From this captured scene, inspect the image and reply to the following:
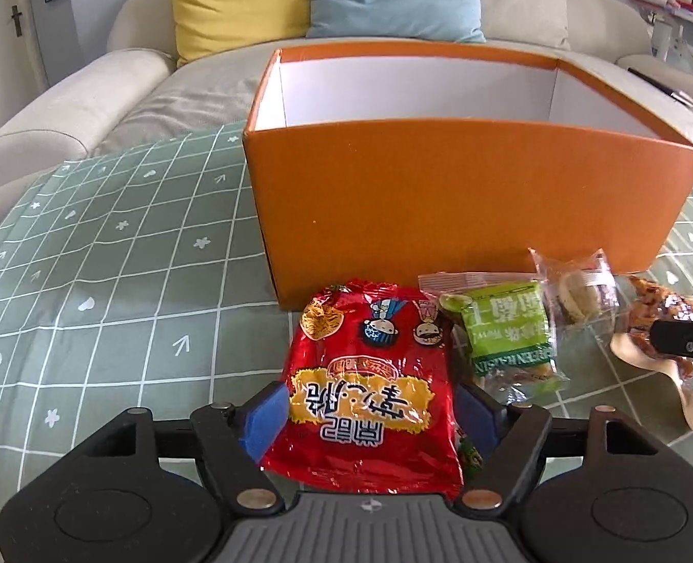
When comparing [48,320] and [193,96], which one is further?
[193,96]

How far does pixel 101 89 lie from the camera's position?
615 mm

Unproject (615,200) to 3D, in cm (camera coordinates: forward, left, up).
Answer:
(18.9, -16.3, 5.2)

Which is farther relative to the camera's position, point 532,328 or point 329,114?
point 329,114

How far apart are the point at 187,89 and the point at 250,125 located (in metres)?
0.571

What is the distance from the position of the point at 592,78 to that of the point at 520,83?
0.267 ft

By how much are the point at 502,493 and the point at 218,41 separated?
1074mm

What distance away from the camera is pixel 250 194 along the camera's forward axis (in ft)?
1.098

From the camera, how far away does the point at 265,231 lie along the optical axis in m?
0.189

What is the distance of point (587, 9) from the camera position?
2.939 feet

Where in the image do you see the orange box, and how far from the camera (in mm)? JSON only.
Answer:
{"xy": [460, 201], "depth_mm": 184}

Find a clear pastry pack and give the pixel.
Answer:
(579, 293)

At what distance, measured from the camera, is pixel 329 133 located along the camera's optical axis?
154 millimetres

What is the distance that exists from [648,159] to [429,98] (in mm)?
230

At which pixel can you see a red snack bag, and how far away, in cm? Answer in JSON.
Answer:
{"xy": [369, 390], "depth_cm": 16.6}

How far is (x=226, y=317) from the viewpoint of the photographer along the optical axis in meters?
0.235

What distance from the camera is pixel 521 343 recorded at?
0.163 metres

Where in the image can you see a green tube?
(469, 454)

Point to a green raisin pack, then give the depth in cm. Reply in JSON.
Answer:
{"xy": [510, 333], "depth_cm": 16.5}

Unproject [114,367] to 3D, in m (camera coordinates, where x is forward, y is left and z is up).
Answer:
(0.210, 0.150, -0.053)

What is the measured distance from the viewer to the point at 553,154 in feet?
0.546

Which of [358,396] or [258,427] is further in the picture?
[358,396]
